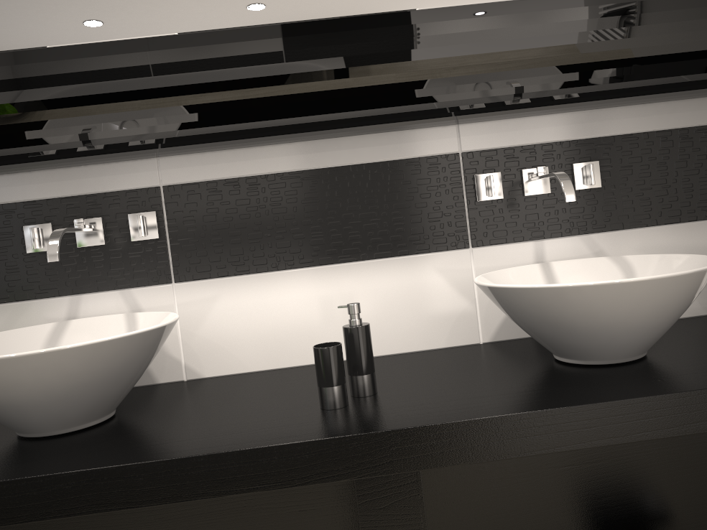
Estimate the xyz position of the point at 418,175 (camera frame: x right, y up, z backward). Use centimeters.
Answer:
(19, 26, -182)

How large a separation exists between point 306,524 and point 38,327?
2.90 ft

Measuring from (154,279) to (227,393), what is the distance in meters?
0.42

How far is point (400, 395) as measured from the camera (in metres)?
1.41

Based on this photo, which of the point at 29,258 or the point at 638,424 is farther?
the point at 29,258

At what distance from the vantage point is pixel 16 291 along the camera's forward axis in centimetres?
180

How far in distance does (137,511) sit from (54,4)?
1272mm

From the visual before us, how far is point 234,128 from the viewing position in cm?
165

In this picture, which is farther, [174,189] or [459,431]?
[174,189]

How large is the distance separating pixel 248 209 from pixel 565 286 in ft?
3.00

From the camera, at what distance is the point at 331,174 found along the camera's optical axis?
5.94ft

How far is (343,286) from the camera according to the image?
6.01ft

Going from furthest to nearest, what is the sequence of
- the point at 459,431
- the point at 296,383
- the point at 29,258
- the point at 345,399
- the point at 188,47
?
the point at 29,258 > the point at 296,383 > the point at 188,47 > the point at 345,399 > the point at 459,431

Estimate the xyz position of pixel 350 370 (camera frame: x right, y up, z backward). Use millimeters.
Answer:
(-7, -236, -1441)

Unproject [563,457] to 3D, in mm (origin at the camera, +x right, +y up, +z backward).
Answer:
(555, -509, -1694)

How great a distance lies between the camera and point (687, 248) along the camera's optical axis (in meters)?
1.86

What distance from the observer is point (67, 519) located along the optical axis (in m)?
1.65

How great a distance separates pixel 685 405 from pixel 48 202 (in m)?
1.65

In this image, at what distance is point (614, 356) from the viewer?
1428 millimetres

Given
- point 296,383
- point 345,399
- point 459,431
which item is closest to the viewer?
point 459,431

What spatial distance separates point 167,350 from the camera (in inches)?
71.8

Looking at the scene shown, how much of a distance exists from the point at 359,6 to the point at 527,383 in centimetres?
97

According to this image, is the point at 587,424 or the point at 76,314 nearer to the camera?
the point at 587,424
